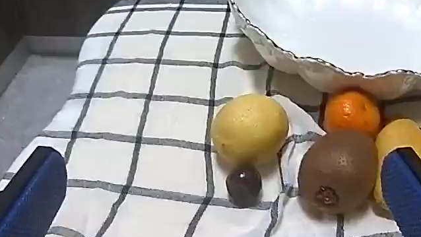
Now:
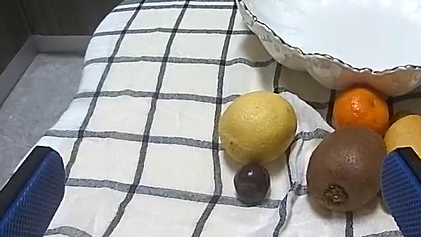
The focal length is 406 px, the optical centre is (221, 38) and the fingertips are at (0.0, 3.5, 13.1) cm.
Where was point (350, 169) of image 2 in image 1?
[341, 171]
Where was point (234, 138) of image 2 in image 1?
[226, 140]
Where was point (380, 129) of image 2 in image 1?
[371, 132]
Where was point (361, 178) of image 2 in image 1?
[352, 180]
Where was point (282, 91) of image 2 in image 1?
[274, 94]
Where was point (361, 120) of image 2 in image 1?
[353, 123]
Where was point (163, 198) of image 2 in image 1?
[155, 199]
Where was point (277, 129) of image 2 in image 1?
[269, 131]
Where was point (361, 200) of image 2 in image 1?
[352, 202]
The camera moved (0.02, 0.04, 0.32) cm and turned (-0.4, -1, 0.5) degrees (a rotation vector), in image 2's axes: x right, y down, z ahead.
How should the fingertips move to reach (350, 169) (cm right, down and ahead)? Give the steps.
In image 1: (341, 171)
Lens distortion: too large to triangulate
Depth: about 24.2 cm
Right of the camera: about 8.3 cm
Down from the camera: about 8.4 cm
From the fingertips = (right, down, depth) - fingertips = (8.3, 8.4, 24.2) - (0.0, 3.5, 13.1) = (8.3, 4.9, 11.1) cm
Between the fingers? no
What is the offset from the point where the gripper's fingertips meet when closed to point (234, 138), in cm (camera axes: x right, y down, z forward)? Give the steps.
In image 1: (226, 140)
Lens distortion: small
With the camera's turn undone = (226, 140) rotated by (0.4, 1, -0.5) degrees = (234, 137)
Shift in y = 137 - 138 = -1 px, too small to triangulate
Depth: about 28.4 cm
Right of the camera: about 0.9 cm
Down from the camera: about 7.2 cm
From the fingertips = (right, down, depth) - fingertips = (0.9, 7.2, 28.4) - (0.0, 3.5, 13.1) = (0.9, 3.7, 15.3) cm
Between the fingers? no
